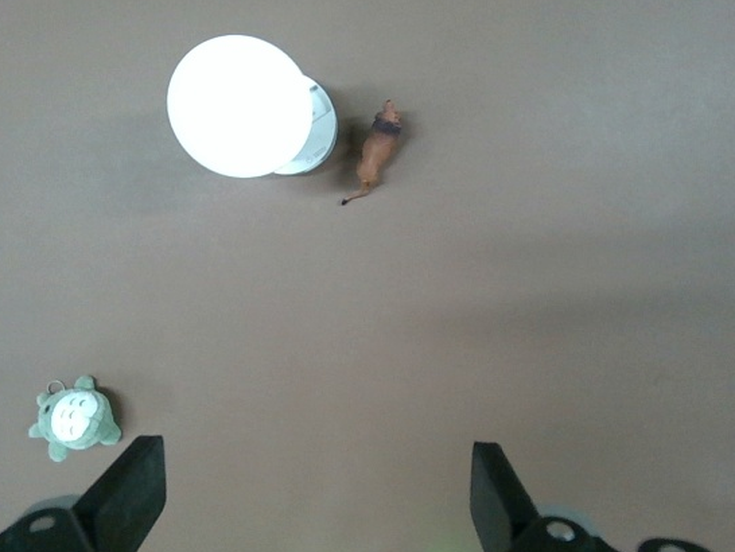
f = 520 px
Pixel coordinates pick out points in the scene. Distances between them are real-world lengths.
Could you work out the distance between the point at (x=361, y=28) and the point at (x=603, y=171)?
~34.5 cm.

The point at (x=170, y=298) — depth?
~67.7 cm.

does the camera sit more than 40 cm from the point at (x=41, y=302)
Yes.

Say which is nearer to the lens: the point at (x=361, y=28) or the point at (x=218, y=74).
The point at (x=218, y=74).

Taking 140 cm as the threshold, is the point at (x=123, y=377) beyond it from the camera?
No.

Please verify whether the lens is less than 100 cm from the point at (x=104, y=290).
Yes.

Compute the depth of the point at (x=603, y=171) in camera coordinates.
~65.1 cm.

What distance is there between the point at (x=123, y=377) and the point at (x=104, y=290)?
~12.2 cm.

